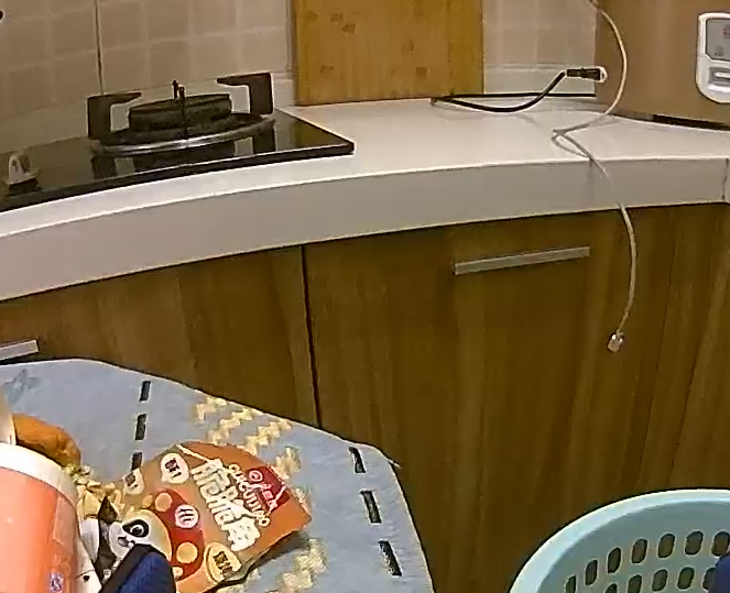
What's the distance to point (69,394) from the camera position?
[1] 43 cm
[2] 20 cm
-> 1
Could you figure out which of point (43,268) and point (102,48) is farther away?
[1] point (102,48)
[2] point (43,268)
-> 1
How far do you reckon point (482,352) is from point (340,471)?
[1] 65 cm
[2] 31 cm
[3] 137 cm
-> 2
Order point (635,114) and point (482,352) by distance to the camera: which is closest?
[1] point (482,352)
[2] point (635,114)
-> 1
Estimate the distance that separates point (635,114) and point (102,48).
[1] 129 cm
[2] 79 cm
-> 2
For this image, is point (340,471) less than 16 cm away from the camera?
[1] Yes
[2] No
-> 2
